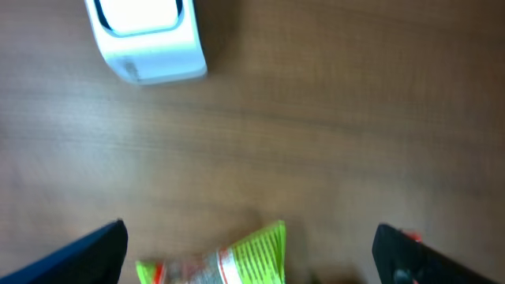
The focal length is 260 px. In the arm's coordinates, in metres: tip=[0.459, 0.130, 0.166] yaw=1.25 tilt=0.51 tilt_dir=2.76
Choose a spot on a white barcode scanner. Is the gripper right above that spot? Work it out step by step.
White barcode scanner: pixel (144, 28)
Where the gripper would land: (245, 187)
Offset right in the picture: about -0.087 m
Offset up in the picture: about 0.139 m
Picture right, in the arm's axes = (cos(yaw), sin(yaw)) = (cos(1.25), sin(1.25)) = (0.315, 0.949)
Picture up, in the arm's axes = (-sin(yaw), cos(yaw)) = (-0.949, 0.315)
Move = offset right * picture right + offset up * picture up = -0.087 * (0.315, 0.949) + 0.139 * (-0.949, 0.315) = (-0.159, -0.039) m
Goal = tip + move = (0.459, 0.130) + (-0.159, -0.039) = (0.300, 0.091) m
Distance to move = sqrt((-0.159)^2 + (-0.039)^2) = 0.164 m
Lined up (within 0.02 m)? 0.164 >= 0.02, so no
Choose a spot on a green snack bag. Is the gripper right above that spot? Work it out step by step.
Green snack bag: pixel (248, 263)
Where the gripper would land: (245, 187)
Offset right in the picture: about 0.003 m
Offset up in the picture: about -0.062 m
Picture right, in the arm's axes = (cos(yaw), sin(yaw)) = (cos(1.25), sin(1.25)) = (0.315, 0.949)
Picture up, in the arm's axes = (-sin(yaw), cos(yaw)) = (-0.949, 0.315)
Move = offset right * picture right + offset up * picture up = 0.003 * (0.315, 0.949) + (-0.062) * (-0.949, 0.315) = (0.060, -0.017) m
Goal = tip + move = (0.459, 0.130) + (0.060, -0.017) = (0.519, 0.113) m
Distance to move = sqrt(0.060^2 + (-0.017)^2) = 0.062 m
Lined up (within 0.02 m)? 0.062 >= 0.02, so no
